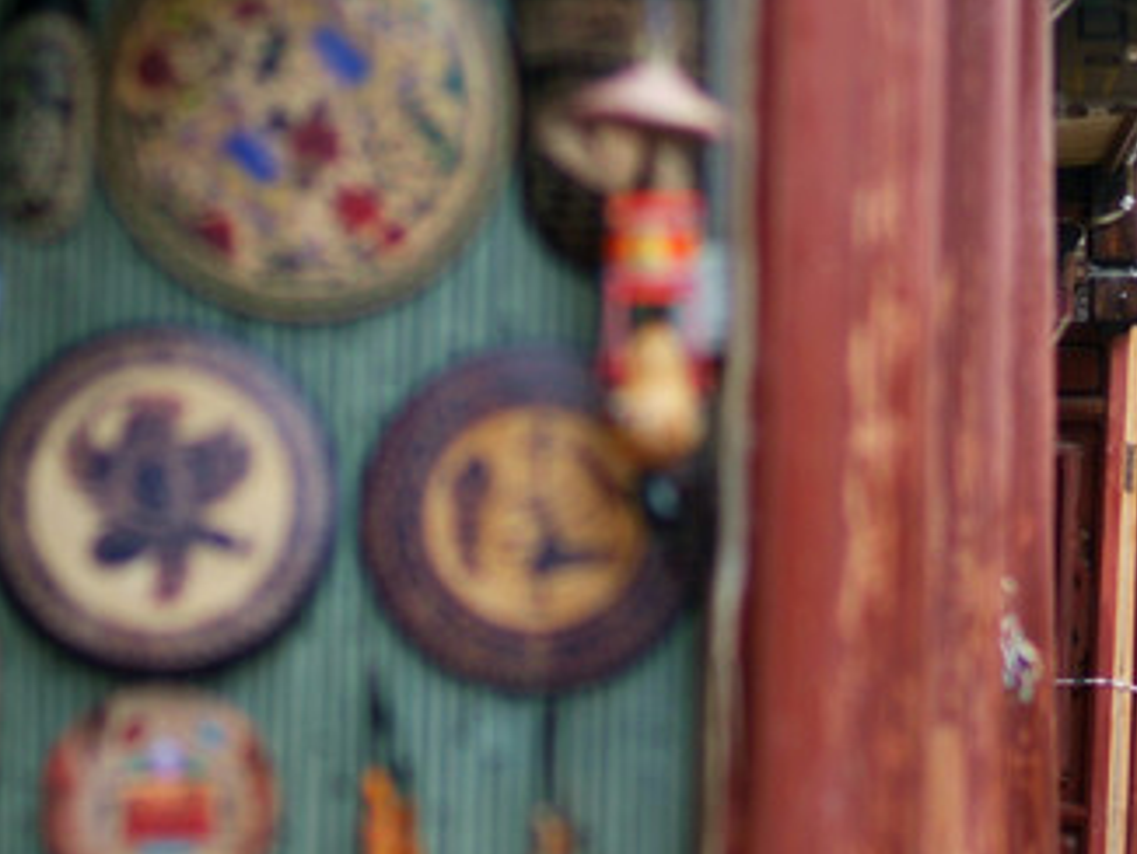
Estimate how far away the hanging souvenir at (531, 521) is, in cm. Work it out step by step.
Endpoints: (528, 344), (528, 698)
Physical span ≈ 29.5 cm
Apparent span = 698 - 344 = 354 px
Focal length ≈ 9960 px
Depth = focal length * physical span / apparent span = 9960 * 29.5 / 354 = 830.0 cm
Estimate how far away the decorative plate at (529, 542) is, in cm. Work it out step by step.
Endpoints: (426, 380), (607, 682)
Physical span ≈ 29.4 cm
Apparent span = sqrt((607 - 426)^2 + (682 - 380)^2) = 352 px
Depth = focal length * physical span / apparent span = 9960 * 29.4 / 352 = 831.9 cm
